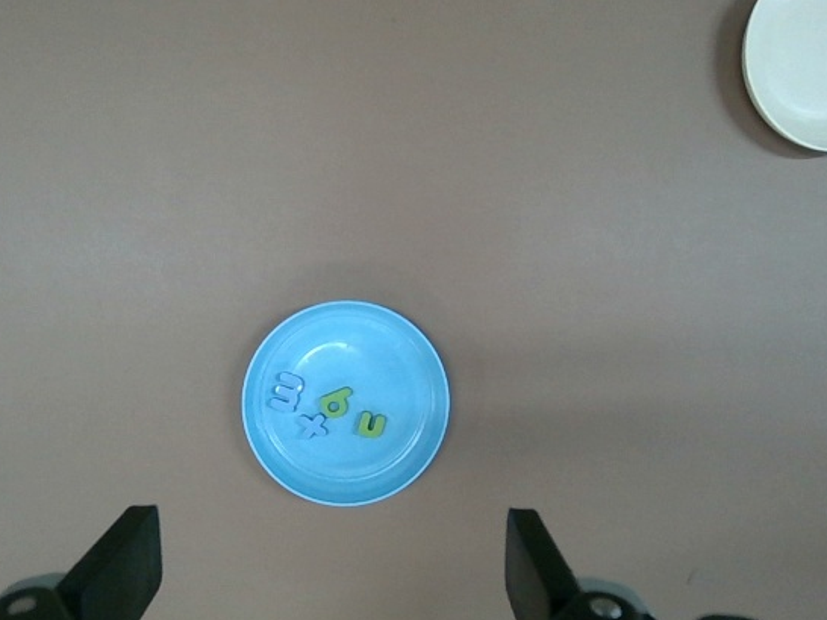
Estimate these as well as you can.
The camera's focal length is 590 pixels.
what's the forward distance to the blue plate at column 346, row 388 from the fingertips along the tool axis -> 41.6 cm
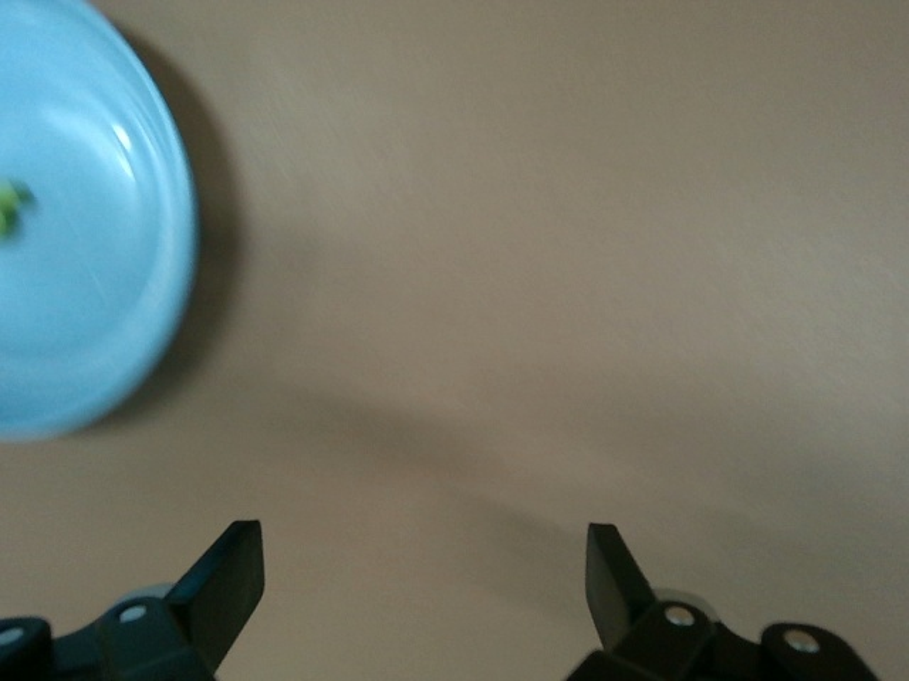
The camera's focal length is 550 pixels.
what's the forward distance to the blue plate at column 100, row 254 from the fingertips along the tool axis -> 9.6 cm
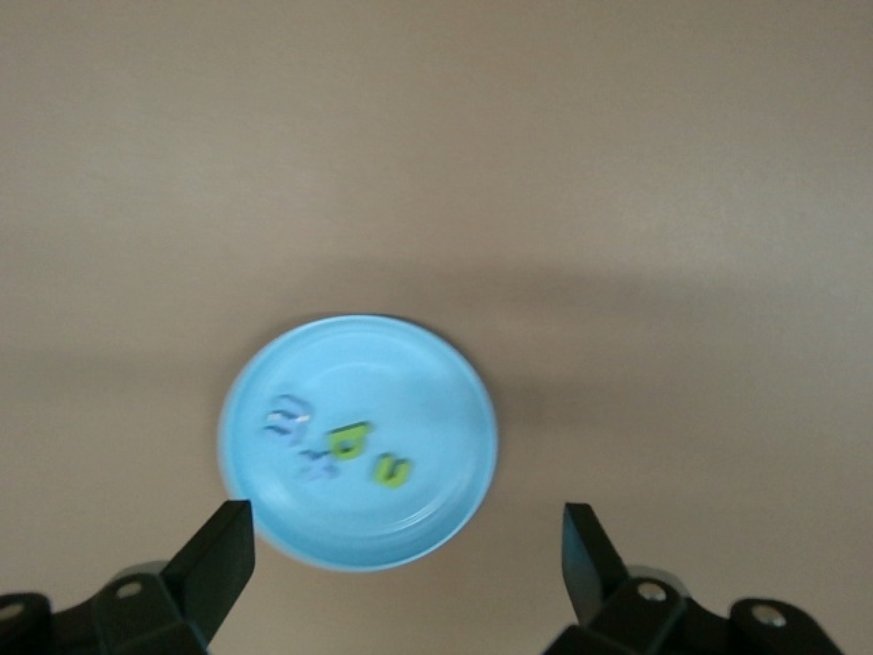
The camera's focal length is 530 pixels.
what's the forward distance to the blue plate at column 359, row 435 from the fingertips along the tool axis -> 23.3 cm
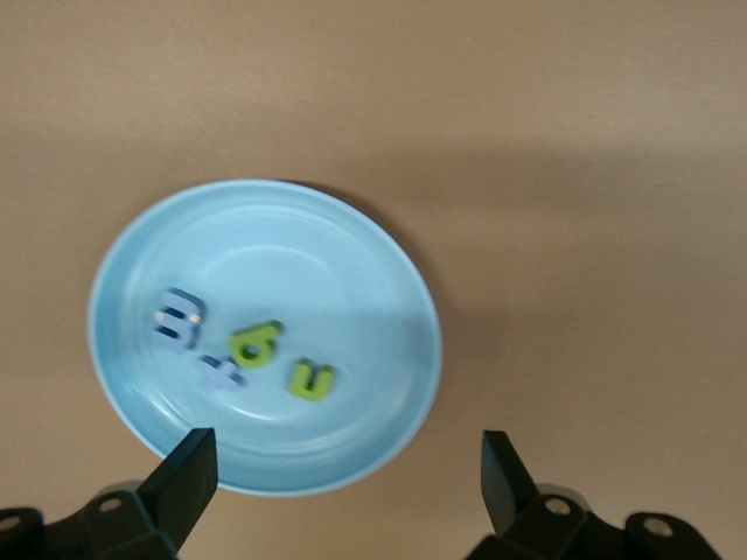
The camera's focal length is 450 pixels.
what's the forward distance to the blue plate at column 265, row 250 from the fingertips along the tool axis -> 10.4 cm
